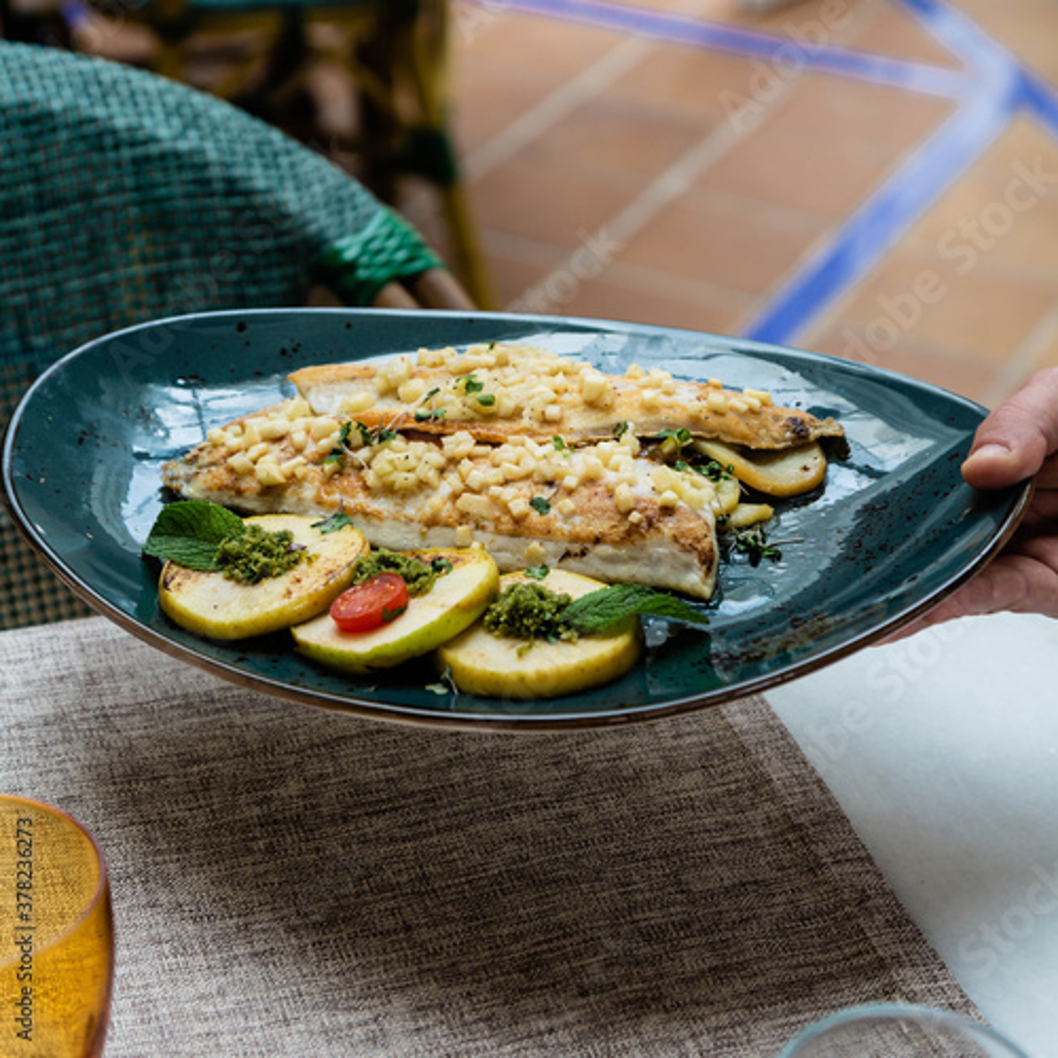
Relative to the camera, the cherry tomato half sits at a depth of 59.3 centimetres.
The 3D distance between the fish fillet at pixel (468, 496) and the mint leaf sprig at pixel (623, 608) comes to 8.3 centimetres.
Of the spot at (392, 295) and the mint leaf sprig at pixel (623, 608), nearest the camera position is the mint leaf sprig at pixel (623, 608).
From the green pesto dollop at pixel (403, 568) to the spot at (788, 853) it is 13.9 centimetres.
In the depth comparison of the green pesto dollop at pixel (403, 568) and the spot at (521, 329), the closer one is the green pesto dollop at pixel (403, 568).
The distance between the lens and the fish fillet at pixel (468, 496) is 65.0 centimetres.
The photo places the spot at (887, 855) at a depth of 62.1 centimetres.
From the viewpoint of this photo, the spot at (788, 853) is 61.0 centimetres away.
